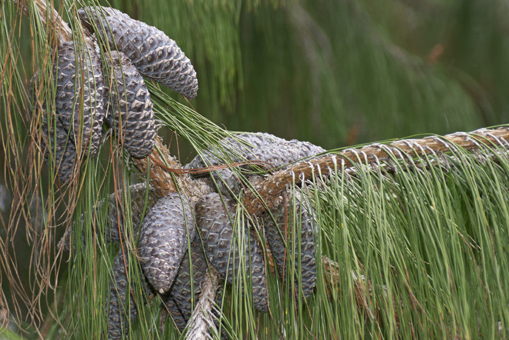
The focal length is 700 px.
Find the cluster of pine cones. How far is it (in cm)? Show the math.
Position in the image: (110, 88)
Edge pixels: (54, 162), (156, 28)
Apparent span = √((156 − 54)² + (162 − 28)²) = 168 px
Actual span ≈ 12.3 cm
Distance = focal length × actual span ÷ apparent span = 700 × 12.3 ÷ 168 = 51.2 cm
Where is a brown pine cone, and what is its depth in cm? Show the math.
Position in the image: (143, 48)
Edge pixels: (86, 7), (197, 86)
Apparent span = √((197 − 86)² + (86 − 7)²) = 136 px
Actual span ≈ 10.2 cm
Distance = focal length × actual span ÷ apparent span = 700 × 10.2 ÷ 136 = 52.5 cm
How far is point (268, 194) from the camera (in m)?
0.552
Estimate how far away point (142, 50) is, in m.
0.518
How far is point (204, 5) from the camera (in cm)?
76.1
